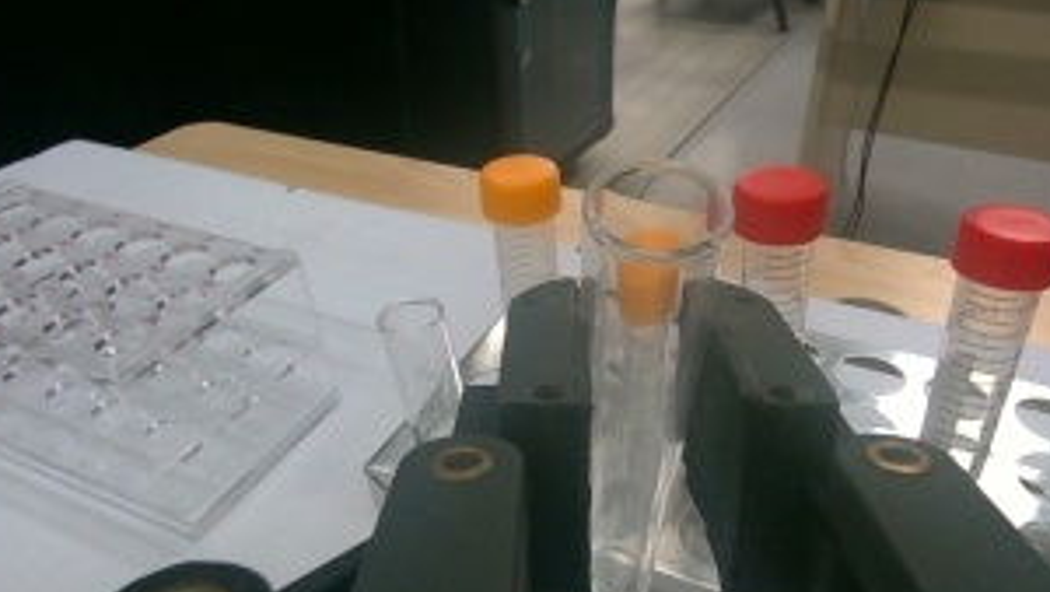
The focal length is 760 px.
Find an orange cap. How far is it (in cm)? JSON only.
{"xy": [523, 176], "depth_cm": 19.4}
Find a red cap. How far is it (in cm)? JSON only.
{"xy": [1009, 250], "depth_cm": 15.2}
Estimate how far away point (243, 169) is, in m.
0.552
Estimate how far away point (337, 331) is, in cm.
36.0
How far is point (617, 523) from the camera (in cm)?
10.0
